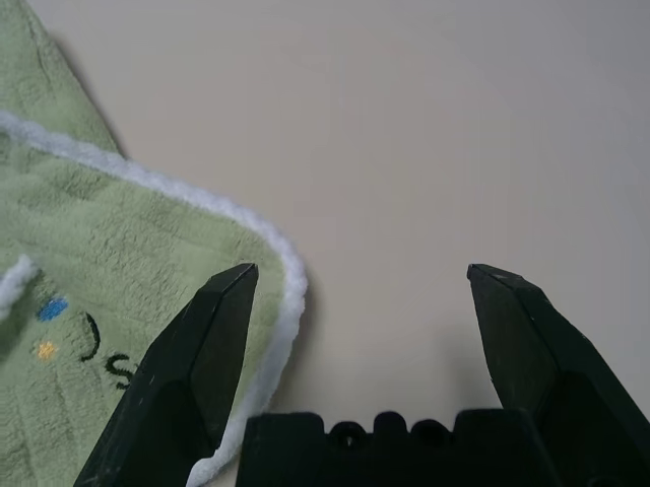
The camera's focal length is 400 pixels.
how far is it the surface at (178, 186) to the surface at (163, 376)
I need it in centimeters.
About 12.2 cm.
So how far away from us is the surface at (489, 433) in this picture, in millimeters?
Its depth is about 61 mm.
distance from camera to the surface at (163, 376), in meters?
Depth: 0.074 m.
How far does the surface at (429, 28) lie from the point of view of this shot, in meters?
That's 0.302 m.
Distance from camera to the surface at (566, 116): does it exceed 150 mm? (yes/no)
Yes.
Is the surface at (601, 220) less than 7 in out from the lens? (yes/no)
No.
